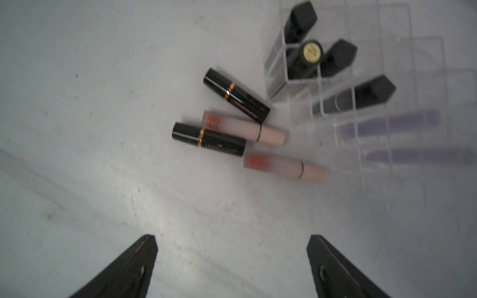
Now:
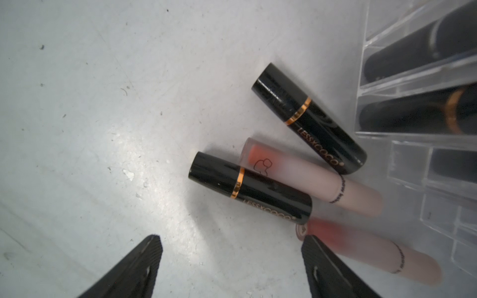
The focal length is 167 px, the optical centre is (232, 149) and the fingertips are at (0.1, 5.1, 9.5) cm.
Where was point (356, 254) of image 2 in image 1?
[276, 170]
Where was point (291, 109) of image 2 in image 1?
[224, 90]
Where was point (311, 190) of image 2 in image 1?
[243, 134]
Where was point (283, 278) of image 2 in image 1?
[242, 200]
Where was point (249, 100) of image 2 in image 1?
[204, 90]
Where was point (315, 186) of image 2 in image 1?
[245, 131]
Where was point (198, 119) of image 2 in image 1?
[175, 106]
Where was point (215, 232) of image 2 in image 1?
[193, 175]
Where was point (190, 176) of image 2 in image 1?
[172, 136]
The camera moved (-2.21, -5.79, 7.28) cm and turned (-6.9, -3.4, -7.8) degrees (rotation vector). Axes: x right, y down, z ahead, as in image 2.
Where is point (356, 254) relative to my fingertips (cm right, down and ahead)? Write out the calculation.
Match in image 1: (276, 170)
Lens distortion: small
Corrected for the turn = (276, 170) rotated by (6.9, 3.4, 7.8) degrees = (284, 156)
Disparity in y = 156 − 254 = -98 px
Pixels from centre = 156 − 149 = 7 px
Depth = (focal length × move down − pixels from centre × move ahead) / disparity = (167 × (-5.79) − 7 × 7.28) / (-98) = (-966.93 − 50.96) / (-98) = -1017.89 / (-98) = 10.4 cm
Right of the camera ≈ 7.8 cm
Down from the camera ≈ 6.2 cm
From the fingertips = (right, down, depth) − fingertips = (7.8, 6.2, 10.4) − (0.1, 5.1, 9.5) = (7.7, 1.1, 0.9) cm
Between the fingers? no
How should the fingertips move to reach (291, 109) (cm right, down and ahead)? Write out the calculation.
Match in image 1: (224, 90)
Lens distortion: small
Corrected for the turn = (224, 90) rotated by (6.9, 3.4, 7.8) degrees = (244, 66)
Disparity in x = 244 − 291 = -47 px
Pixels from centre = 244 − 232 = 12 px
Depth = (focal length × move right − pixels from centre × move ahead) / disparity = (167 × (-2.21) − 12 × 7.28) / (-47) = (-369.07 − 87.36) / (-47) = -456.43 / (-47) = 9.7 cm
Right of the camera ≈ 3.4 cm
Down from the camera ≈ -2.1 cm
From the fingertips = (right, down, depth) − fingertips = (3.4, -2.1, 9.7) − (0.1, 5.1, 9.5) = (3.3, -7.2, 0.2) cm
Between the fingers? no
